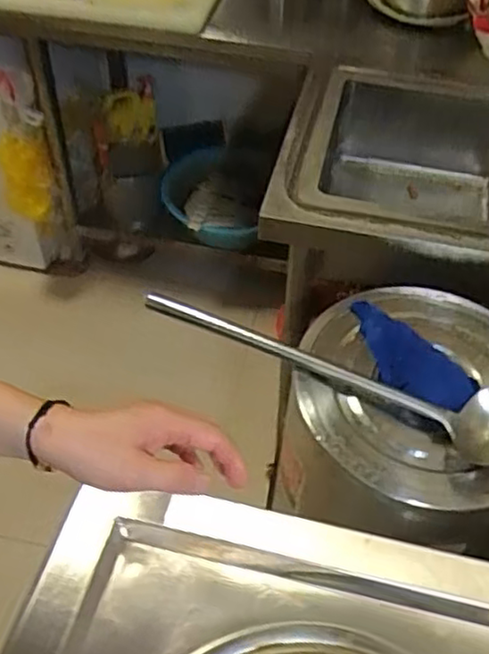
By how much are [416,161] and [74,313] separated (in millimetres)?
1045

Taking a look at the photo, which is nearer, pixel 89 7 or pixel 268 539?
pixel 268 539

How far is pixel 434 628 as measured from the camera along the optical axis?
1.940ft

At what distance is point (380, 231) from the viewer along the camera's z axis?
906 mm

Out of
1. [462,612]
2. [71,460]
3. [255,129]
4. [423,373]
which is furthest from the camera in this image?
[255,129]

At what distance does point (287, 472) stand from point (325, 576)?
262 mm

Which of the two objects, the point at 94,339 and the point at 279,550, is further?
the point at 94,339

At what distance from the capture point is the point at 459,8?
1194mm

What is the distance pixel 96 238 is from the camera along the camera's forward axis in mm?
1776

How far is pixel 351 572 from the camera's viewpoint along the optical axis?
0.604 meters

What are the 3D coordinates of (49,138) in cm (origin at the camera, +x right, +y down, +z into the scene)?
(-44.0, -42.6, 154.3)

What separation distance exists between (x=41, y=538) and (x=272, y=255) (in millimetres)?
811

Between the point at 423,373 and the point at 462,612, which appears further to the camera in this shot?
the point at 423,373

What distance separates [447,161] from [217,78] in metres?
0.780

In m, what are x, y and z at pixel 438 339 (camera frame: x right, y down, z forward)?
(0.251, 0.016, 0.855)

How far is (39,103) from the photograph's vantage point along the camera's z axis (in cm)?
149.8

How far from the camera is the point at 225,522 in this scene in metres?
0.632

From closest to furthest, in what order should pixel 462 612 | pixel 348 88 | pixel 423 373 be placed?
pixel 462 612 < pixel 423 373 < pixel 348 88

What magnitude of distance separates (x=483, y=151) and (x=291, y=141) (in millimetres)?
402

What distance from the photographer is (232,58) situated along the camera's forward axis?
47.09 inches

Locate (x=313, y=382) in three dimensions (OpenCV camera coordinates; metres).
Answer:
(0.085, 0.068, 0.813)

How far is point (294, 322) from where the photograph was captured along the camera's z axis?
1.085 meters

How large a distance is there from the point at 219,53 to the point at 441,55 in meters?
0.419
